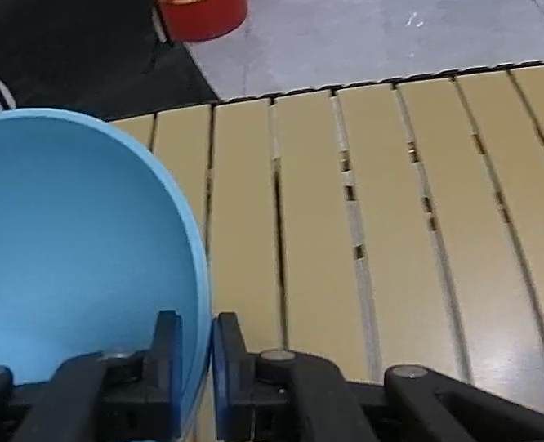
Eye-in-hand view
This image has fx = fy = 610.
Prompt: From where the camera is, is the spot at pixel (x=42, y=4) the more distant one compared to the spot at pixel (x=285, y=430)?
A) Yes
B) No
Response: A

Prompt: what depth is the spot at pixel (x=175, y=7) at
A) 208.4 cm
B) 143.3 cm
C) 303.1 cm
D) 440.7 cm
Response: B

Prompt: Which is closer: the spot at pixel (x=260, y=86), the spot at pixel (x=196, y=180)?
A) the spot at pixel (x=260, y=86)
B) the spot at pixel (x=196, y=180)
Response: B

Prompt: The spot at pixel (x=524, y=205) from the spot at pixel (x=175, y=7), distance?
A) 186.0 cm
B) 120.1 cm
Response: B

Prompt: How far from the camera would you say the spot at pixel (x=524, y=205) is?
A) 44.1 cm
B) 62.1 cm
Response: A

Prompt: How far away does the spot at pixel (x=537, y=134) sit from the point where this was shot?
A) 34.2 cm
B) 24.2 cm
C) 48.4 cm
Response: C

